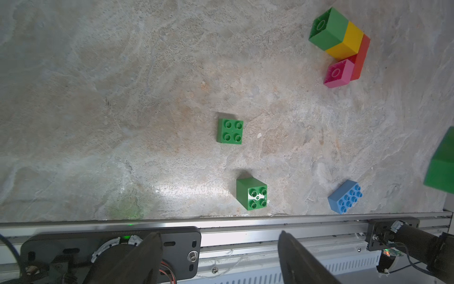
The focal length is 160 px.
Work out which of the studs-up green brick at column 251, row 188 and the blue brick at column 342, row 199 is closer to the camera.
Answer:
the studs-up green brick
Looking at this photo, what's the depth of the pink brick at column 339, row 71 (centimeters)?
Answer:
26.0 cm
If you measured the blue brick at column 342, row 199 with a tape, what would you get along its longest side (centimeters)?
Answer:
7.0 cm
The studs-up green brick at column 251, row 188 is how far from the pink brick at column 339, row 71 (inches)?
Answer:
9.2 in
